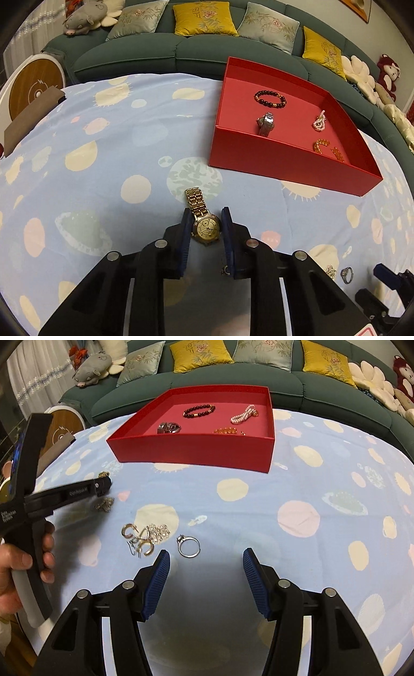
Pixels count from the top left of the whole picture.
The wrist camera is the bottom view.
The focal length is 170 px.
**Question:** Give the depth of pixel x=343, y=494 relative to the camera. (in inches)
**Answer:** 6.2

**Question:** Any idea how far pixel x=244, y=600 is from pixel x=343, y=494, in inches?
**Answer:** 6.9

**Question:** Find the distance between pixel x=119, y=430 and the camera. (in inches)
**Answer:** 9.0

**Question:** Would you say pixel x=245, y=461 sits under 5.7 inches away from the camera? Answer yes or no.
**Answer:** no

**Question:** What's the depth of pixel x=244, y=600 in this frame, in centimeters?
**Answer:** 11.6

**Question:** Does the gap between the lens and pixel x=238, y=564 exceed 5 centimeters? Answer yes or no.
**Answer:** yes

